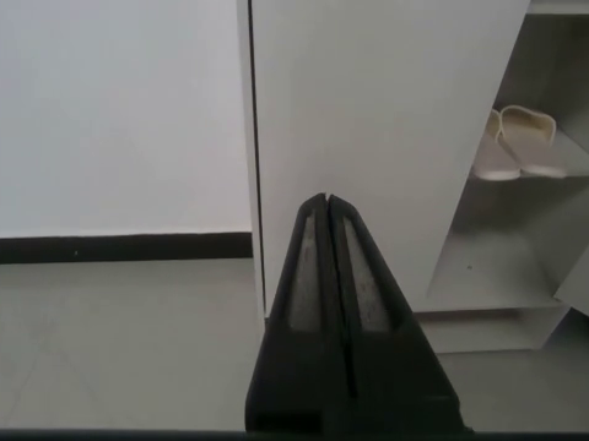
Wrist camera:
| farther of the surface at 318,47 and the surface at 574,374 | The surface at 574,374 |
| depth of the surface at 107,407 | 0.716m |
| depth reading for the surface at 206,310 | 0.863m |
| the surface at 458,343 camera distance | 0.816m |
